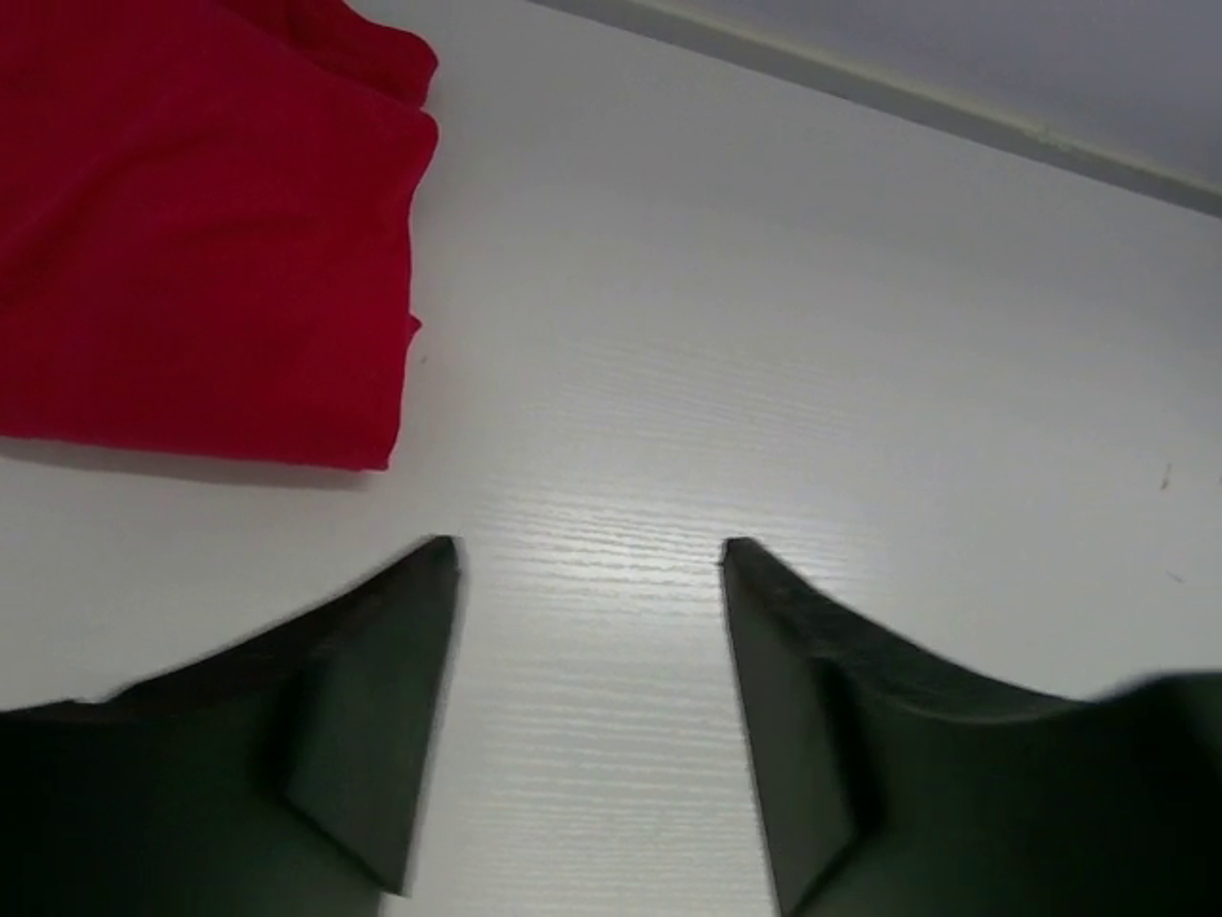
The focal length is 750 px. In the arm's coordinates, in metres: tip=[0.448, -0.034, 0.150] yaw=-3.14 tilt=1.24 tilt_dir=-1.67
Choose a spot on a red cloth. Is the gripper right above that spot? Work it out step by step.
Red cloth: at (214, 161)
Where the gripper would land: (493, 632)
Offset right in the image ≈ -0.102 m
Offset up in the image ≈ 0.130 m
Image right, in the arm's axes = (cos(yaw), sin(yaw)) = (cos(-3.14), sin(-3.14)) = (-1.000, -0.002)
Image up, in the arm's axes = (-sin(yaw), cos(yaw)) = (0.002, -1.000)
Move = offset right × image right + offset up × image up = -0.102 × (-1.000, -0.002) + 0.130 × (0.002, -1.000) = (0.102, -0.130) m
Target = tip + move = (0.448, -0.034) + (0.102, -0.130) = (0.550, -0.164) m
Length of the move = √(0.102² + (-0.130)²) = 0.165 m
Lined up (within 0.02 m)? 0.165 ≥ 0.02, so no
